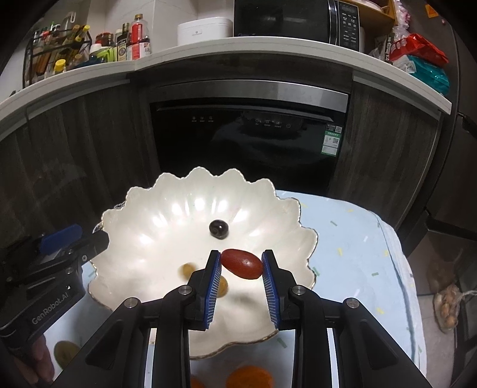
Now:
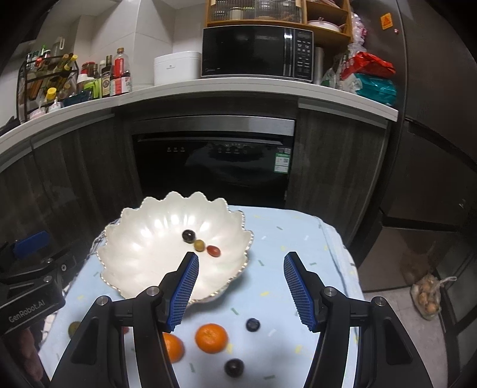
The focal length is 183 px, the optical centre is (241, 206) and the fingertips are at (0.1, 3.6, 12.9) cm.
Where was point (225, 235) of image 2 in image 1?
[270, 231]
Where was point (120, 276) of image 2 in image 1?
[118, 284]
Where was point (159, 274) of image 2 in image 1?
[173, 281]
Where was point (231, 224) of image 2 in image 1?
[280, 216]
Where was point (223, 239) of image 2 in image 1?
[267, 235]
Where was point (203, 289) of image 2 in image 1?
[244, 321]
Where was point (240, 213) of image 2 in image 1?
[295, 202]
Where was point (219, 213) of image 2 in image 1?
[261, 199]
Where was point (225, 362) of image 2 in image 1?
out of view
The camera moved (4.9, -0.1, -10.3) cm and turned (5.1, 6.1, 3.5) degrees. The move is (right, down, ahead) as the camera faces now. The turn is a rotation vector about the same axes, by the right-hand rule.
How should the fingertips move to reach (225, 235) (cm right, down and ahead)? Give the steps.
Match in image 1: (270, 231)
Lens distortion: small
Corrected for the turn = (270, 231) rotated by (-5.1, -6.1, -3.5) degrees = (253, 246)
Shift in x = 253 - 225 = 28 px
Pixels from centre = 253 - 241 = 12 px
Depth = (focal length · move right - pixels from centre · move ahead) / shift = (183 · 4.9 - 12 · (-10.3)) / 28 = (896.7 - (-123.6)) / 28 = 1020.3 / 28 = 36.4 cm
Right of the camera ≈ -3.1 cm
Down from the camera ≈ 6.0 cm
From the fingertips = (right, down, depth) - fingertips = (-3.1, 6.0, 36.4) - (0.1, 3.6, 12.9) = (-3.2, 2.4, 23.5) cm
Would closing now pinch that exact spot? no
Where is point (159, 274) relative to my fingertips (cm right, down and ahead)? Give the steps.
Match in image 1: (173, 281)
Lens distortion: large, but it has little effect on this depth
Corrected for the turn = (173, 281) rotated by (-5.1, -6.1, -3.5) degrees = (152, 310)
Shift in y = 310 - 274 = 36 px
Pixels from centre = 310 - 206 = 104 px
Depth = (focal length · move down - pixels from centre · move ahead) / shift = (183 · (-0.1) - 104 · (-10.3)) / 36 = (-18.3 - (-1071.2)) / 36 = 1052.9 / 36 = 29.2 cm
Right of the camera ≈ -14.7 cm
Down from the camera ≈ 12.3 cm
From the fingertips = (right, down, depth) - fingertips = (-14.7, 12.3, 29.2) - (0.1, 3.6, 12.9) = (-14.8, 8.7, 16.3) cm
Would closing now pinch that exact spot? no
